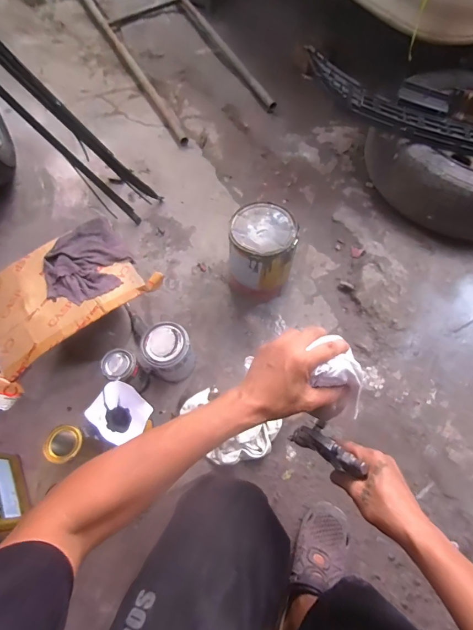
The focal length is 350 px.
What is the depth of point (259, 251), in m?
0.83
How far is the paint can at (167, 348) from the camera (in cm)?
82.7
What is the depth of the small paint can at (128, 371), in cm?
80.2
